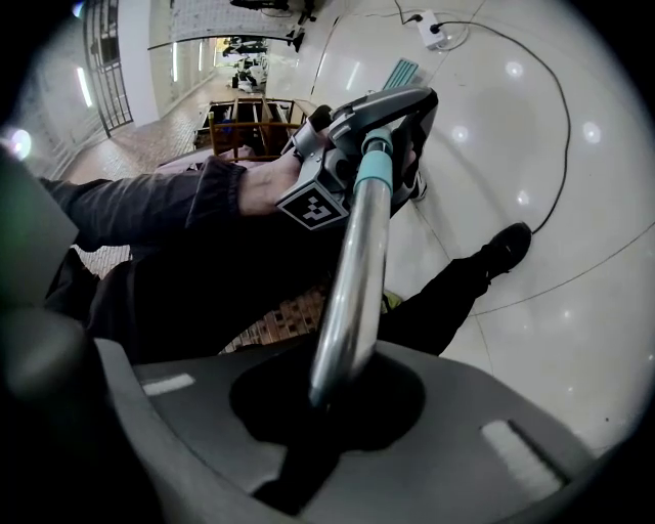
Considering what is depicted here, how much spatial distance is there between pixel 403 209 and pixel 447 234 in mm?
222

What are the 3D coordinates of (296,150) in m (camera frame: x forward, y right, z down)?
(0.164, -0.041, -0.134)

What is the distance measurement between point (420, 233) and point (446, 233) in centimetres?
11.5

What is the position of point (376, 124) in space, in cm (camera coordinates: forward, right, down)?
(12.8, 4.8, -14.2)

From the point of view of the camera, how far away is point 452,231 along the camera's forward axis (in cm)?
45.9

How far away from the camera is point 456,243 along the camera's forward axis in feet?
1.491

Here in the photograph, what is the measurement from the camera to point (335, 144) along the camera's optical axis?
15.1 cm

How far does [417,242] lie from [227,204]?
2.169 ft

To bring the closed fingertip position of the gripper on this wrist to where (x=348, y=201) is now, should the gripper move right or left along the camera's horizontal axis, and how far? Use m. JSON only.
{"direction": "right", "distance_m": 0.029}

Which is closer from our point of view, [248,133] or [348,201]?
[348,201]

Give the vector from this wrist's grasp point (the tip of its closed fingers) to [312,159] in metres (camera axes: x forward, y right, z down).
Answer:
(0.047, -0.012, -0.165)

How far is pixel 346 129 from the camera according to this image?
0.450ft

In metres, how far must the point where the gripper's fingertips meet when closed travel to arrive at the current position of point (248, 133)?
1.632

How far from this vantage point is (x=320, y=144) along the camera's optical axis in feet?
0.494

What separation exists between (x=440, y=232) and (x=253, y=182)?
0.609m

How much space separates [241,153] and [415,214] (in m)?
1.267

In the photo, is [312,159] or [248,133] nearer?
[312,159]

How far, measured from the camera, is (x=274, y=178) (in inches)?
7.01

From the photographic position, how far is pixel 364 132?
0.137 m

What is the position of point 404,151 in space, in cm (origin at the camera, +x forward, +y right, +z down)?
(12.9, 7.6, -10.9)

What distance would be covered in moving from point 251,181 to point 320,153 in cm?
10.5

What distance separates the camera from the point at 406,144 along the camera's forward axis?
0.414ft

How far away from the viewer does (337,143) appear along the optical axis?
150mm
